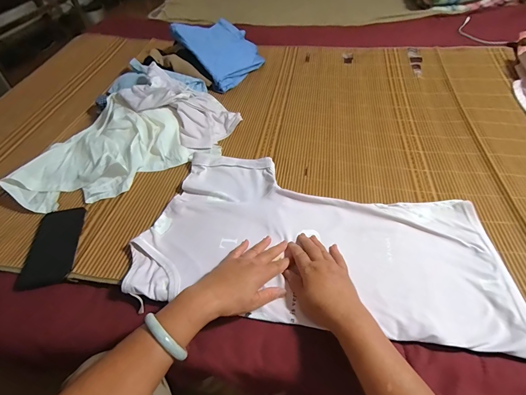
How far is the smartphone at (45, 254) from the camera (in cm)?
53.1
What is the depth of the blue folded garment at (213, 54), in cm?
98.0
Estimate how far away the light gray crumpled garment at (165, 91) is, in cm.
75.7
